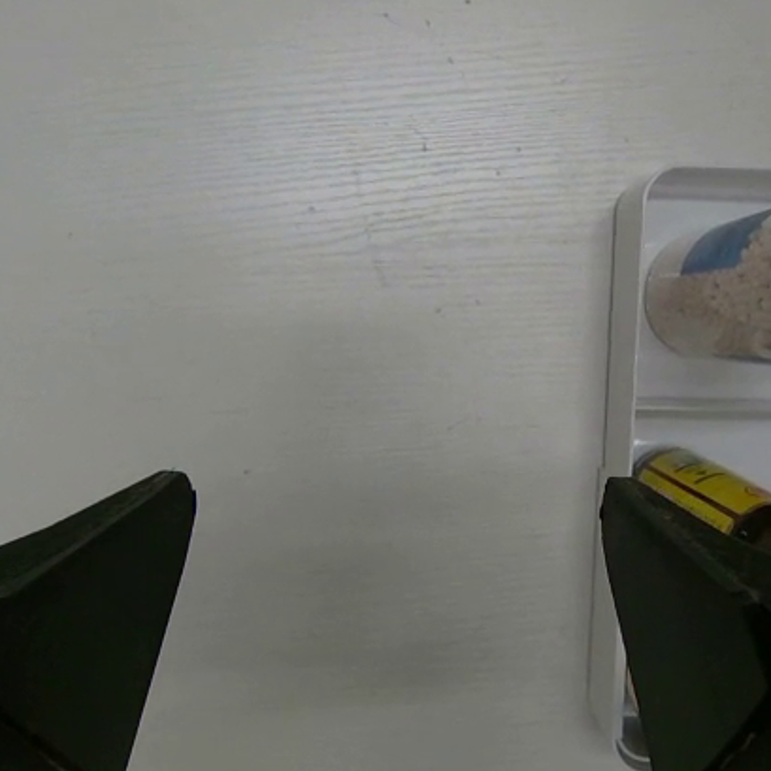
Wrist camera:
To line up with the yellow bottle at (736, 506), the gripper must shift right.
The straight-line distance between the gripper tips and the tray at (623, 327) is twenty-one centimetres.
